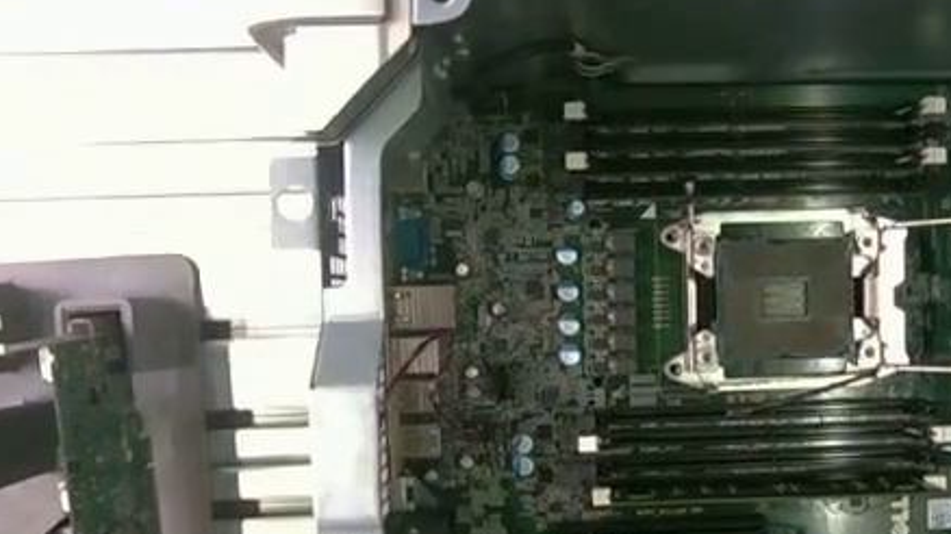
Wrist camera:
### How far from the camera would you say the processor chip seen at 787,300 is?
Options: 166 mm | 361 mm
361 mm

### Can I get the width of the processor chip seen at 787,300?
Options: 28 mm | 57 mm
57 mm

